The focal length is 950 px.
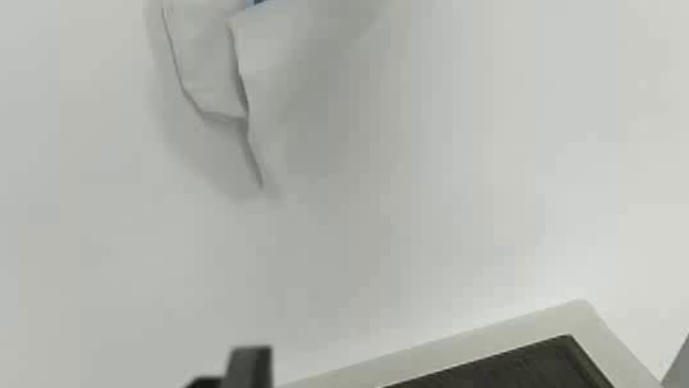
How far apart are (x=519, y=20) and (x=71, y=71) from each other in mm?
331

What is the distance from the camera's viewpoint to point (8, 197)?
2.351 feet

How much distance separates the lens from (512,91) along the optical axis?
75.2 cm

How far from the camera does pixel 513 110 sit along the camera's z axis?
760mm

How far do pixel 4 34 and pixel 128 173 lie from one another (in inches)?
5.17

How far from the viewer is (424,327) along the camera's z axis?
0.824 m

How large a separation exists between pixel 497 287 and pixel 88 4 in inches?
15.84

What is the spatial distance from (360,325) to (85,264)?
23.4cm

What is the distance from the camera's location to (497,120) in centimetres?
76.0

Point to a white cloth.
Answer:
[283,43]

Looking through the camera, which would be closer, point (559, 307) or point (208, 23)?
point (208, 23)

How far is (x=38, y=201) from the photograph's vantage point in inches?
28.38

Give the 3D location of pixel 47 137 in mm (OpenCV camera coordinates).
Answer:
(-218, -41, 705)

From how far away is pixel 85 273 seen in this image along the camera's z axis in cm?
75.1

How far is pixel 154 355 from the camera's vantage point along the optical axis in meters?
0.790

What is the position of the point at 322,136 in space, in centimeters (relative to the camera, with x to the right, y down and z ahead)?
(-1.7, -4.4, 74.2)
